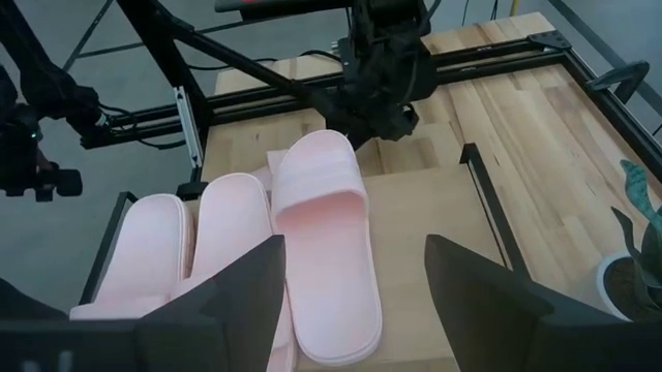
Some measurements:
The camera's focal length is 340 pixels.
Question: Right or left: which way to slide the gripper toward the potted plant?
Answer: right

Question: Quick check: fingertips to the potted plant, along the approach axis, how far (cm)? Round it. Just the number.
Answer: 19

